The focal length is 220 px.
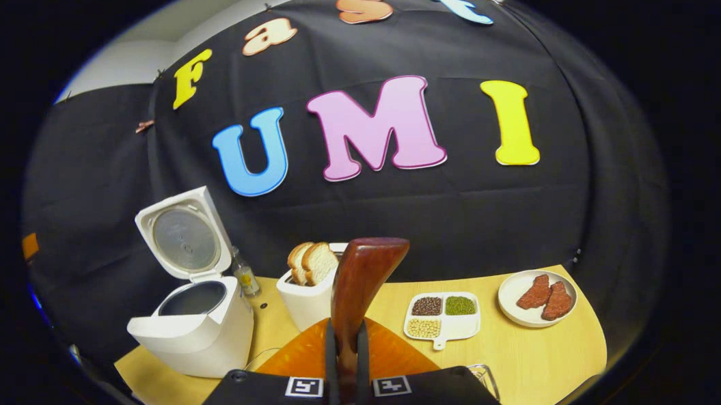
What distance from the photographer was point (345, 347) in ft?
0.326

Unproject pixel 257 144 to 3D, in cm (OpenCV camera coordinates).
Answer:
(-34.9, -23.5, 67.3)

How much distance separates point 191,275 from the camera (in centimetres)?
43.7

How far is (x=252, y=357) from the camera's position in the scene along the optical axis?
1.043 ft

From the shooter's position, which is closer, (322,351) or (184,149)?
(322,351)

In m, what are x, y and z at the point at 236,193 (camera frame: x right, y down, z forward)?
(-0.472, -0.048, 0.742)

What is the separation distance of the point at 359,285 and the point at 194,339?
34.0 cm

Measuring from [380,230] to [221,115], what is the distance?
2.554ft

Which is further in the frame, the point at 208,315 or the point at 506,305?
the point at 506,305

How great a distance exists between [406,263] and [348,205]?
0.888 feet

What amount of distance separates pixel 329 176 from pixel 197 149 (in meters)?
0.607

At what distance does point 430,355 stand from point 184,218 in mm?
617

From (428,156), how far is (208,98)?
897 millimetres

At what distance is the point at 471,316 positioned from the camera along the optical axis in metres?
0.347

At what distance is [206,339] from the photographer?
0.730 ft

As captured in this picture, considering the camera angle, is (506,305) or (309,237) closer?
(506,305)

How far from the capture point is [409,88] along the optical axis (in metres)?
0.531

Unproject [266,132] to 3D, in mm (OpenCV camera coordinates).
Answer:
(-305, -274, 650)

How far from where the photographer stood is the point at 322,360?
3.01 inches

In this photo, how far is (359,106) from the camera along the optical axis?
0.575m

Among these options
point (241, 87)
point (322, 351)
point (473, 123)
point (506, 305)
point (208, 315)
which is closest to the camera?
point (322, 351)

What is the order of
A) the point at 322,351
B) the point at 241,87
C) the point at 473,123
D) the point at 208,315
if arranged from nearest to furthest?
1. the point at 322,351
2. the point at 208,315
3. the point at 473,123
4. the point at 241,87

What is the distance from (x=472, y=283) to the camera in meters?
0.473
